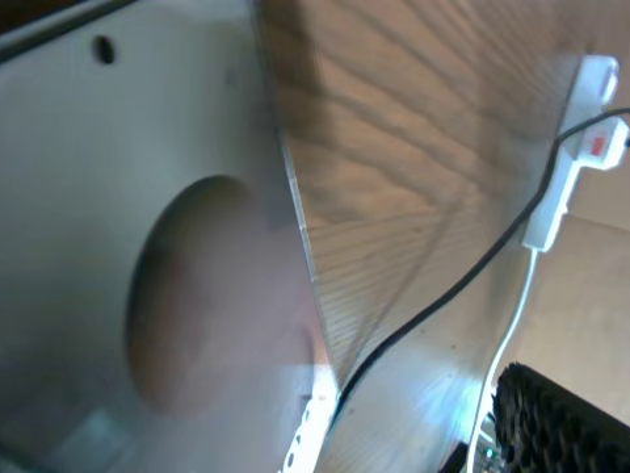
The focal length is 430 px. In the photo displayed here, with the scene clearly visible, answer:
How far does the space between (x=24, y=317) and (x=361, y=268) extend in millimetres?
107

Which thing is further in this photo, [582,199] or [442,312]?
[582,199]

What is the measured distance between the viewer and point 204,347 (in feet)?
0.32

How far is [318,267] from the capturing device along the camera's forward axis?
0.415 feet

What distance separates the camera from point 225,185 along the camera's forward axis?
86 mm

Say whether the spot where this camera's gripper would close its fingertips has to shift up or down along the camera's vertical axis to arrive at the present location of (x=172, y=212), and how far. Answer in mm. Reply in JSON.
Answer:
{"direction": "up", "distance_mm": 38}

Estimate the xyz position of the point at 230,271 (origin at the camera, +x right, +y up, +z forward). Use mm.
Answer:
(-19, -8, 96)

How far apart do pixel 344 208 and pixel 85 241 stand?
3.01 inches

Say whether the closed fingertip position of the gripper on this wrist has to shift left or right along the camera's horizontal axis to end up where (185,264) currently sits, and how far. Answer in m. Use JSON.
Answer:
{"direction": "left", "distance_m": 0.025}

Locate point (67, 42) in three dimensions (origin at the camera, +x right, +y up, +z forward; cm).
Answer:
(-3.3, 2.6, 5.6)

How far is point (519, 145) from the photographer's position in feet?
0.90

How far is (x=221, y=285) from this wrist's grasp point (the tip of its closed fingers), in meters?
0.03

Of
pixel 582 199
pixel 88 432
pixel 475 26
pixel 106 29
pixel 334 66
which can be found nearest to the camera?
pixel 106 29

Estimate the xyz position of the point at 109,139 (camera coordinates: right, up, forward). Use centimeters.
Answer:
(-3.1, 1.5, 6.5)

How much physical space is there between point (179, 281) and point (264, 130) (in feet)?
0.12

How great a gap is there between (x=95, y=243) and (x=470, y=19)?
148mm

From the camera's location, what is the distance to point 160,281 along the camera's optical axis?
0.08 m

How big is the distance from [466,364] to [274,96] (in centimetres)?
36.6

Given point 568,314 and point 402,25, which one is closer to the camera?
point 402,25

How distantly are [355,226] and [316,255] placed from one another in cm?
2.0

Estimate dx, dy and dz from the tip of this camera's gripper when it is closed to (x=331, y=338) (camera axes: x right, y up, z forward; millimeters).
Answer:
(6, -2, 55)

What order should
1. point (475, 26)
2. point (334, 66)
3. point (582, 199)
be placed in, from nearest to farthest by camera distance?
1. point (334, 66)
2. point (475, 26)
3. point (582, 199)

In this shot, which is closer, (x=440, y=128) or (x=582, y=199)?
(x=440, y=128)

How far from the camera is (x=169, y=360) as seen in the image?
0.296ft

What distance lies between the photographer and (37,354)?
6.6cm

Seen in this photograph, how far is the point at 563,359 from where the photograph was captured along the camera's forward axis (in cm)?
85.6

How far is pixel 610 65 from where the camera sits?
396 millimetres
